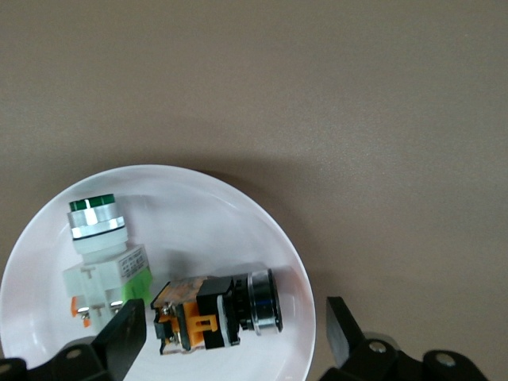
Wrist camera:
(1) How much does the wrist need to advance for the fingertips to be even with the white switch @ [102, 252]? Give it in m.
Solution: About 0.006 metres, forward only.
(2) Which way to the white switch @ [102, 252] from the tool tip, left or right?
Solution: Left, that's it.
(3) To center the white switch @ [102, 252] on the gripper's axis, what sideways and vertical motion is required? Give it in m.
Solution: Shift 0.072 metres left and 0.026 metres up.
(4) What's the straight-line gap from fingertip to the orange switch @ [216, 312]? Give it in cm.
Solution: Estimated at 1.1 centimetres.
